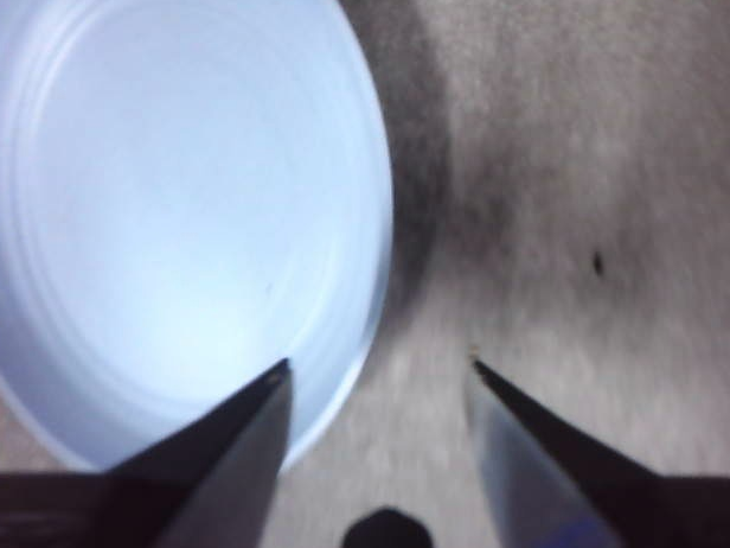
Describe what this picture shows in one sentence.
A blurry close-up shows a round, pale blue-white dish on a grey-brown surface, with the two dark fingers of a gripper at the bottom edge.

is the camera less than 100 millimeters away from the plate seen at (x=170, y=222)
no

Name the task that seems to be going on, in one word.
Grasping

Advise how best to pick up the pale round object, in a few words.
Pinch it gently by the rim.

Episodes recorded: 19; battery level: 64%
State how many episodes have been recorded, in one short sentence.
19 episodes have been recorded.

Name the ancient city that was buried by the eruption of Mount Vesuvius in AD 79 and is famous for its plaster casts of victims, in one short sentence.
The city was Pompeii.

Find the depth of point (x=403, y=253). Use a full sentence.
The distance between the camera and point (x=403, y=253) comes out to 165 millimeters.

